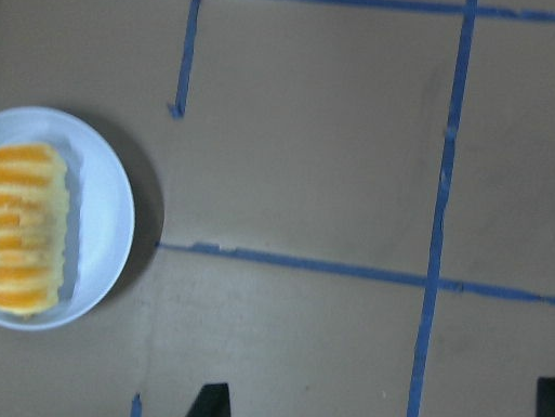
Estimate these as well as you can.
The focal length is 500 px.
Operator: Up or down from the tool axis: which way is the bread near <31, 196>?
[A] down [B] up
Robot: B
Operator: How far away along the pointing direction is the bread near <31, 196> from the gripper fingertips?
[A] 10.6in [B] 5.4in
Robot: A
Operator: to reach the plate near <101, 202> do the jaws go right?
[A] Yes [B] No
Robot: B
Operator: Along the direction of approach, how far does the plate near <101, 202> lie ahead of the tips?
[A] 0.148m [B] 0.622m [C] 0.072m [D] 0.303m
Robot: D
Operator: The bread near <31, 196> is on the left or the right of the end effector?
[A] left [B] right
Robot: A
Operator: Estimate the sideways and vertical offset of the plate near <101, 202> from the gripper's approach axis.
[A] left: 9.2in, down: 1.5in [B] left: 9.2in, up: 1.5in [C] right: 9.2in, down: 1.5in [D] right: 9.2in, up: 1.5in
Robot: B
